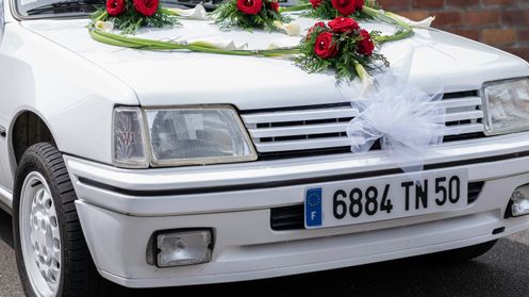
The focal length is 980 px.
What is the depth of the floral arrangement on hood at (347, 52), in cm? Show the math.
Edge pixels: (294, 61), (388, 61)
True size ≈ 33.0 cm
Apparent size = 388 - 294 = 94 px
Distance from the camera = focal length × true size / apparent size = 980 × 33.0 / 94 = 344.0 cm
